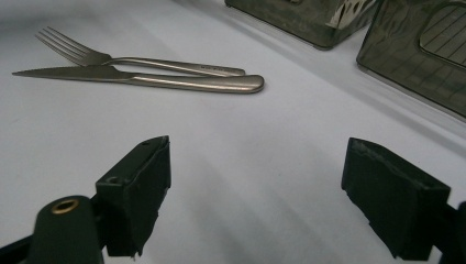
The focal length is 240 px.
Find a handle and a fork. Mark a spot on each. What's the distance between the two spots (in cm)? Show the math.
Handle: at (236, 85), depth: about 18.6 cm
Fork: at (86, 57), depth: about 22.7 cm
Offset across the image: about 14.8 cm
Depth offset = 22.7 - 18.6 = 4.1 cm
Straight-line distance = sqrt(offset across the image^2 + depth offset^2) = sqrt(14.8^2 + 4.1^2) = 15.4 cm
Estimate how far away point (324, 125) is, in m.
0.161
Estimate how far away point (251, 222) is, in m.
0.123
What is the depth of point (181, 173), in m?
0.144
